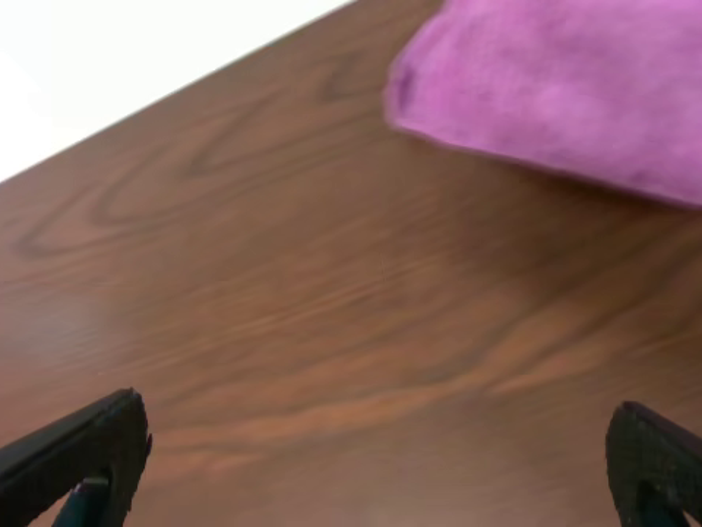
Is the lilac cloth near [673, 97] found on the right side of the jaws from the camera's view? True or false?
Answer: true
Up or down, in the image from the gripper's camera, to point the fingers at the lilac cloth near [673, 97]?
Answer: To line up on the lilac cloth near [673, 97], the camera view shows the gripper should go up.
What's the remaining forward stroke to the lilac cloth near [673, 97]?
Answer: Projected onto the approach axis, the distance from the fingertips to the lilac cloth near [673, 97] comes to 0.189 m.
